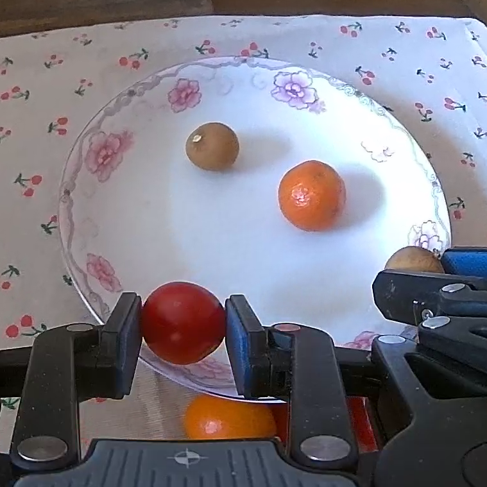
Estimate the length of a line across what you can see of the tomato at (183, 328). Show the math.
True span ~ 2.6 cm
Endpoints: (183, 281), (183, 364)
Span in the image = 364 - 281 = 83 px
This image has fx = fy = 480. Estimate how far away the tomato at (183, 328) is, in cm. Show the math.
Distance from the camera = focal length * true span / span in the image = 480 * 2.6 / 83 = 15.0 cm
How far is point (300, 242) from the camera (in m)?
0.230
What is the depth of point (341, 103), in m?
0.256
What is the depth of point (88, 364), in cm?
10.3
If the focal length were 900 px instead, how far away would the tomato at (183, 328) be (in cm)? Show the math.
Distance from the camera = focal length * true span / span in the image = 900 * 2.6 / 83 = 28.2 cm
